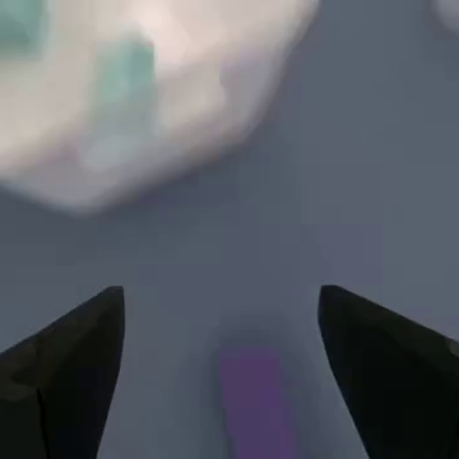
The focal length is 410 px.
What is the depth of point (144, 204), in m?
0.193
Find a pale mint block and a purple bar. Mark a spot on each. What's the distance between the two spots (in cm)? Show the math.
Pale mint block: at (1, 24), depth ≈ 20.2 cm
Purple bar: at (256, 406), depth ≈ 15.7 cm
Difference in the image plane ≈ 20.6 cm
Depth difference = 20.2 − 15.7 = 4.5 cm
Distance = √(difference in the image plane² + depth difference²) = √(20.6² + 4.5²) = 21.1 cm
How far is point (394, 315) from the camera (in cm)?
8.5
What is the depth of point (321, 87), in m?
0.197
